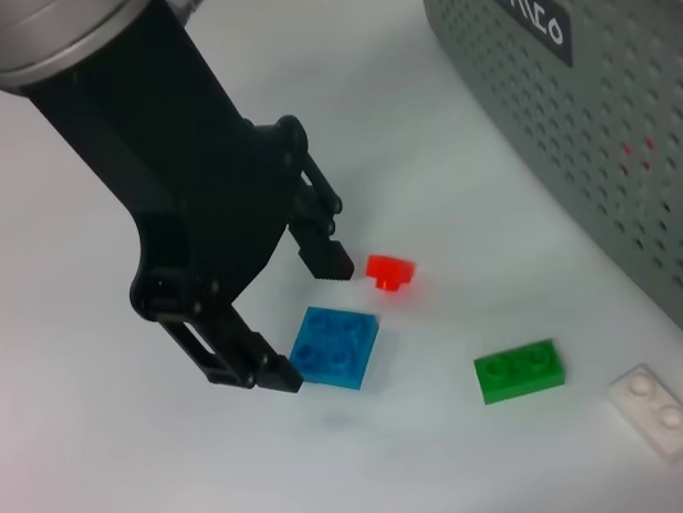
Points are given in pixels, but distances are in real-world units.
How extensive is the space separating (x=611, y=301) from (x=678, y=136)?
103mm

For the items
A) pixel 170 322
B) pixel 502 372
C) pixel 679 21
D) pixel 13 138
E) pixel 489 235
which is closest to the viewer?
pixel 679 21

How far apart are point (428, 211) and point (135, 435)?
162mm

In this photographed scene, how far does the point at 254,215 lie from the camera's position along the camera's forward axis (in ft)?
0.805

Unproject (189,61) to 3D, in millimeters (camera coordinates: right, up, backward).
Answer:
(-41, 53, -214)

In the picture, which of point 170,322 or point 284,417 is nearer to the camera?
point 170,322

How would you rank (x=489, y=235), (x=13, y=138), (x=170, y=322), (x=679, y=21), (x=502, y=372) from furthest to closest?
(x=13, y=138) → (x=489, y=235) → (x=502, y=372) → (x=170, y=322) → (x=679, y=21)

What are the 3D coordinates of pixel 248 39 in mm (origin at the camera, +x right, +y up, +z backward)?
(-55, 129, -471)

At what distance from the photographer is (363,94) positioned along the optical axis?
0.416 m

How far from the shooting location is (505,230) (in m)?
0.341

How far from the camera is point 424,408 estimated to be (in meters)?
0.304

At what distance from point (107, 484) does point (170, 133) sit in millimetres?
176

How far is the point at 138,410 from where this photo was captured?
34.1 centimetres

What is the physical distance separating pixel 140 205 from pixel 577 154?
15.7 centimetres

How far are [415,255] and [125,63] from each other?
179mm

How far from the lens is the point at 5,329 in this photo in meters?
0.391

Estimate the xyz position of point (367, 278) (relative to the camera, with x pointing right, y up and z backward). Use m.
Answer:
(0.012, -0.010, -0.347)

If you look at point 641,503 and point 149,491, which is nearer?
point 641,503

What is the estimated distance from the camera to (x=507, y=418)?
0.958 feet

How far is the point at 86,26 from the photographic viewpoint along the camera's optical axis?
0.186 metres

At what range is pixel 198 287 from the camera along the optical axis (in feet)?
0.761

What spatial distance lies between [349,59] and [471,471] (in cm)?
24.5

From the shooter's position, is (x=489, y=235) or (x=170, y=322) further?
(x=489, y=235)
